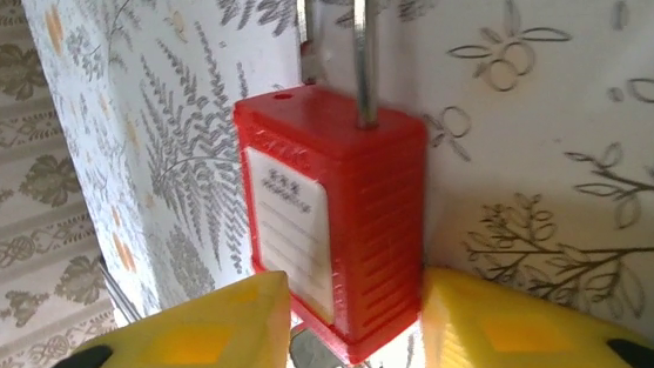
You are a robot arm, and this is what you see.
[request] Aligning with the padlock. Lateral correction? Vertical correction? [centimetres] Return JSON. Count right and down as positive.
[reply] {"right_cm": -0.4, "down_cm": -3.4}
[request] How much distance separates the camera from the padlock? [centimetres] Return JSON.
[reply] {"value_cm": 7.4}
